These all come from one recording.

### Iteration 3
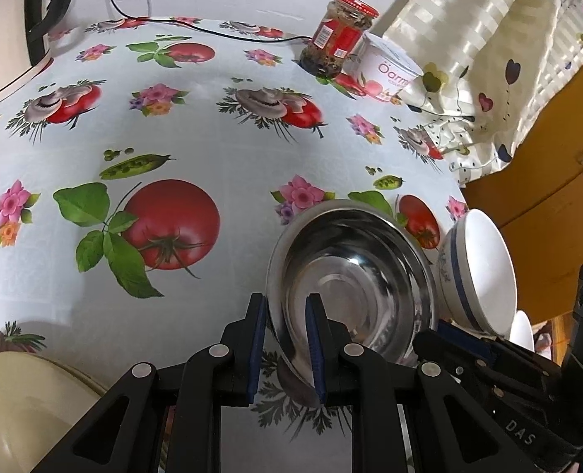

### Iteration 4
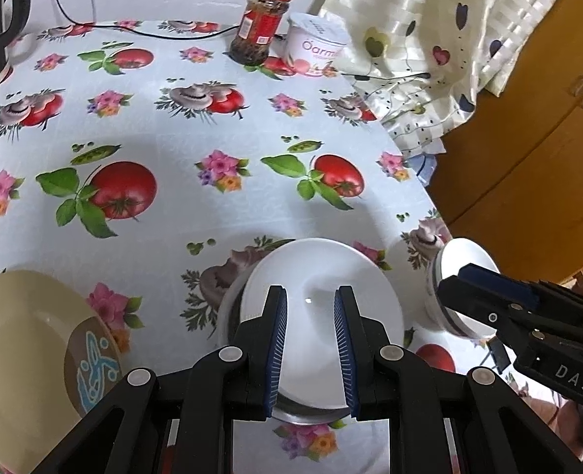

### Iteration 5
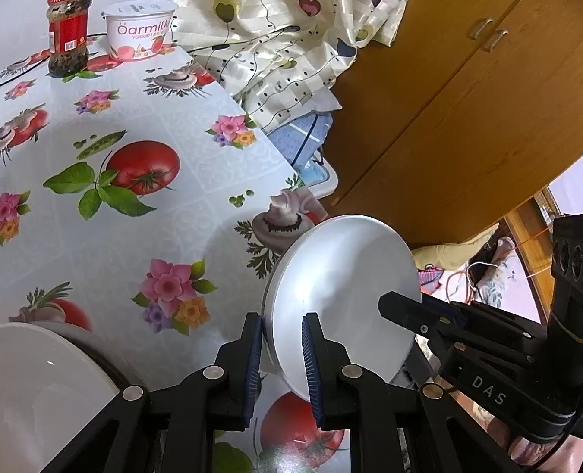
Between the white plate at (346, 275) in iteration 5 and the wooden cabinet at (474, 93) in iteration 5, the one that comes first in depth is the white plate.
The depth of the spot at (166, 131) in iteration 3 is 182 mm.
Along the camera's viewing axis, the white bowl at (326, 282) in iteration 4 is 201 mm out.
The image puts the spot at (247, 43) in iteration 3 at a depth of 303 mm.
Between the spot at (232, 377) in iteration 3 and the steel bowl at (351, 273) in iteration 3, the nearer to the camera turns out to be the spot at (232, 377) in iteration 3.
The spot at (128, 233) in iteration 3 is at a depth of 140 mm.
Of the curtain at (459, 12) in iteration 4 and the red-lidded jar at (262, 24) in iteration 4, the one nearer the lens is the red-lidded jar.
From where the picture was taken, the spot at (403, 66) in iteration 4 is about 572 mm away.
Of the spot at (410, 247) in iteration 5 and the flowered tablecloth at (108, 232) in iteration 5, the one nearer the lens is the flowered tablecloth at (108, 232) in iteration 5.
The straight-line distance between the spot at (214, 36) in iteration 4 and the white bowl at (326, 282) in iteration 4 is 489 mm.
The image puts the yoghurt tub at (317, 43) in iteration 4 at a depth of 413 mm.
